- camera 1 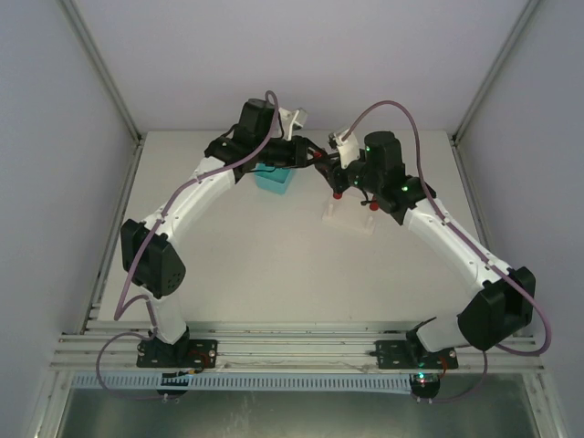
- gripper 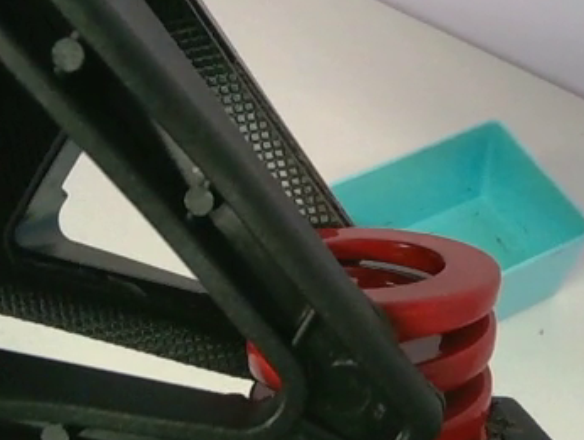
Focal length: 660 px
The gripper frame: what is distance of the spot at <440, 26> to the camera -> The depth is 0.600 m.
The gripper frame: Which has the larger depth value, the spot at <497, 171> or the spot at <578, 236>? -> That's the spot at <497, 171>.
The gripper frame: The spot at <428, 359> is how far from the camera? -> Maybe 0.074 m.
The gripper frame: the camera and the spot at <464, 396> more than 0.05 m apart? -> yes
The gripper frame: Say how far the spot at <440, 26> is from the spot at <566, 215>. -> It's about 0.269 m.
